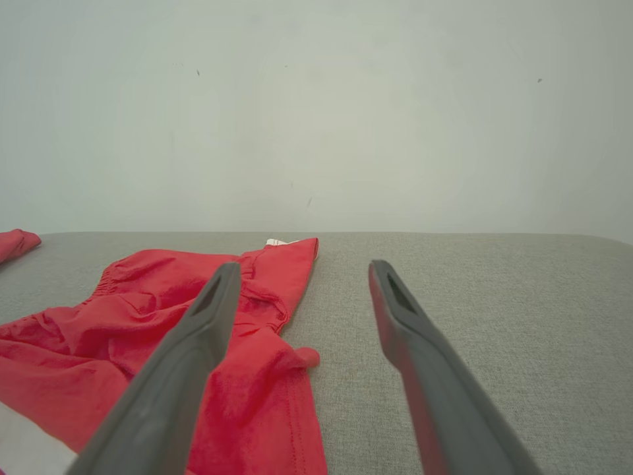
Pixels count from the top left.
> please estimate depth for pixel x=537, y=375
23.4 cm.
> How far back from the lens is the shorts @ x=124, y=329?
25.1 cm.
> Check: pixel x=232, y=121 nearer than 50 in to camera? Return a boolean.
True
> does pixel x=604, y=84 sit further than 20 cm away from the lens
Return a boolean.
True
